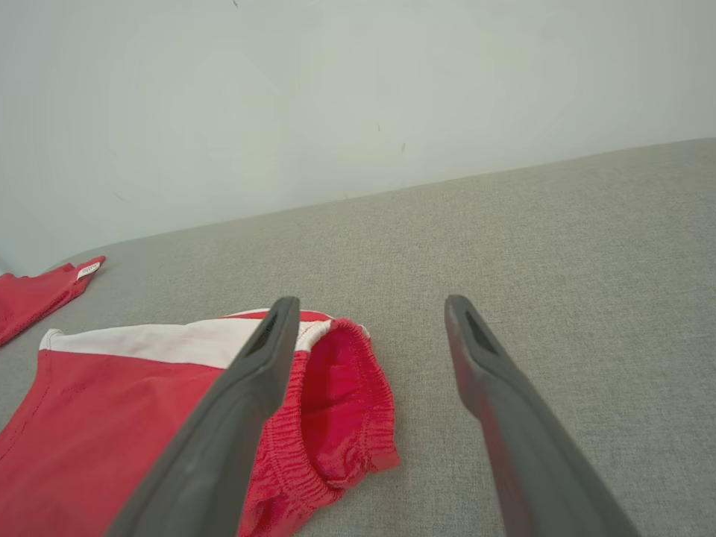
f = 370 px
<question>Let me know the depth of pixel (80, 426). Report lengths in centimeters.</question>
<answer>roughly 27.1 cm</answer>
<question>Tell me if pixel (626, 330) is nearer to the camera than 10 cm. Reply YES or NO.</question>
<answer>NO</answer>
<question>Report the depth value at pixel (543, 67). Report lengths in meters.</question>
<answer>roughly 0.463 m</answer>
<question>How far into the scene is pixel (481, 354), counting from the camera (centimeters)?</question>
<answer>roughly 8.1 cm</answer>
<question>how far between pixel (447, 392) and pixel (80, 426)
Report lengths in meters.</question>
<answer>roughly 0.266 m</answer>
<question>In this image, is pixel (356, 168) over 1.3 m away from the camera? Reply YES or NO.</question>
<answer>NO</answer>
